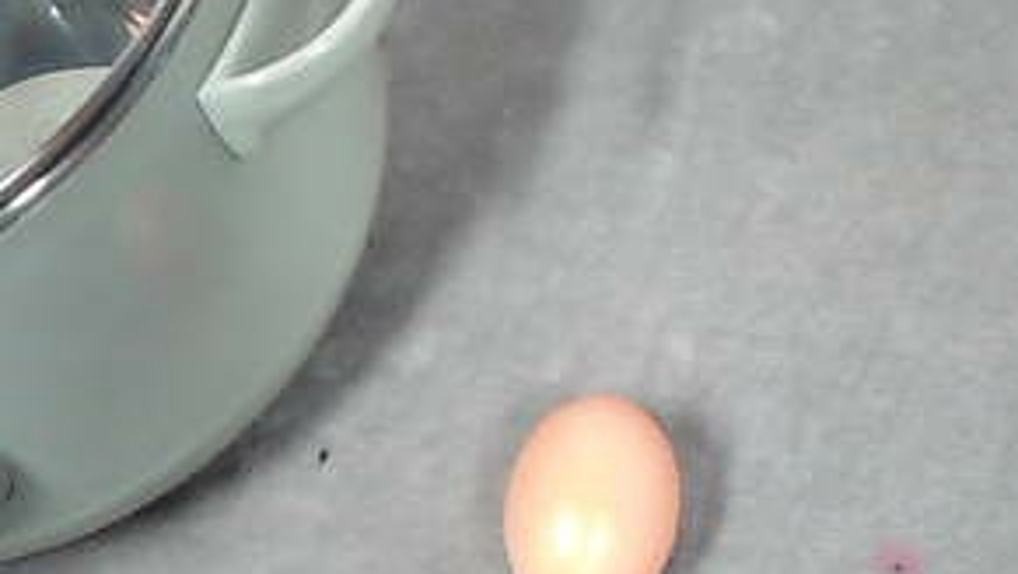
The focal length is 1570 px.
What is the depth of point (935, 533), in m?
0.388
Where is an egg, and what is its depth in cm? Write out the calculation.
Position in the image: (589, 516)
Edges: (505, 511), (680, 511)
Size in pixels = 680 − 505 = 175 px
Physical size ≈ 4.2 cm
Depth = focal length × physical size / size in pixels = 1570 × 4.2 / 175 = 37.7 cm
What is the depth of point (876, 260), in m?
0.425
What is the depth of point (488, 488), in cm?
42.7
